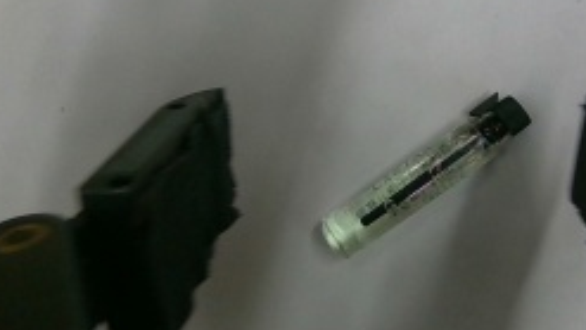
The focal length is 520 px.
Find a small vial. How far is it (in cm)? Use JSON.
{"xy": [449, 160], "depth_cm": 11.3}
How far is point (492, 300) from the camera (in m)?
0.12
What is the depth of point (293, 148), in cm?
12.4
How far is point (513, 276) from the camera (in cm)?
11.8
